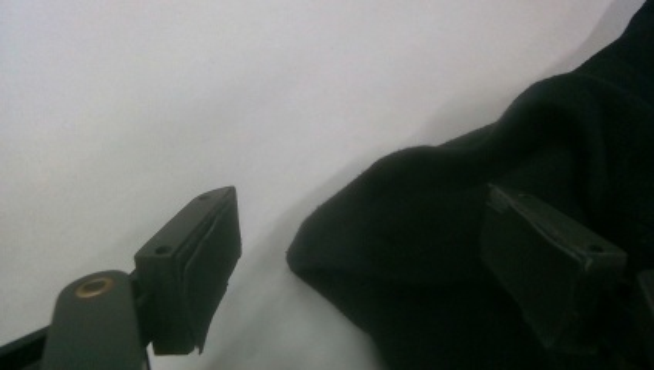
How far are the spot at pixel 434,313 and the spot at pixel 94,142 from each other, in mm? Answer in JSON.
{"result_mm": 150}

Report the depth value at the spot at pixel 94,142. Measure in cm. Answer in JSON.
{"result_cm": 14.2}

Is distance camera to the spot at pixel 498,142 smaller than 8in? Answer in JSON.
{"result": true}

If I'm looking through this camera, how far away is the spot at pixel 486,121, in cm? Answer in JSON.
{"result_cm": 17.2}

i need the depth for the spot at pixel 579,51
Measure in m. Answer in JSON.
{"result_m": 0.209}

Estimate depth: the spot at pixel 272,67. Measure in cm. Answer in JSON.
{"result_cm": 17.3}

